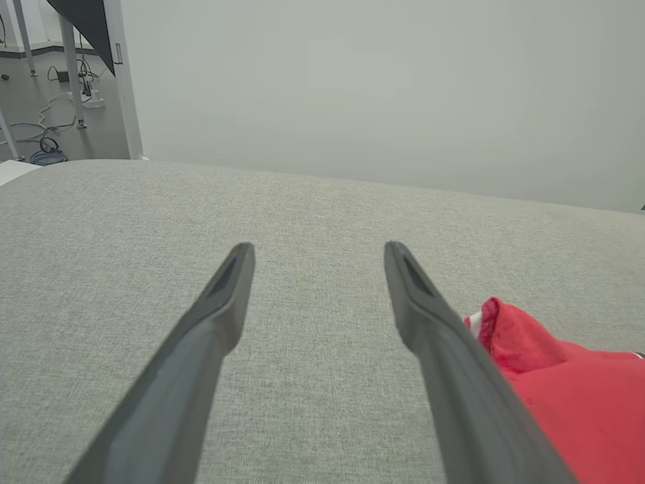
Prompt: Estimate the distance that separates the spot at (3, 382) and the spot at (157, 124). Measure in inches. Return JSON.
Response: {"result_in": 22.7}

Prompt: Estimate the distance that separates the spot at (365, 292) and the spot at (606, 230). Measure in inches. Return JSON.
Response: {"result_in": 14.8}

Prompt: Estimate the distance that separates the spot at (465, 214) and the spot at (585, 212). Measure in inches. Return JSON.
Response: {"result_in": 8.6}

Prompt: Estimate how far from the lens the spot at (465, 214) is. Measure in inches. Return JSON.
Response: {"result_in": 15.7}

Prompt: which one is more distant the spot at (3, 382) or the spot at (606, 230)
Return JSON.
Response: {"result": "spot at (606, 230)"}

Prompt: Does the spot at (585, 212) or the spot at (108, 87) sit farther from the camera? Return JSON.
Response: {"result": "spot at (108, 87)"}

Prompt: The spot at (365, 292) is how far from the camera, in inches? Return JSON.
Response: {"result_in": 10.4}

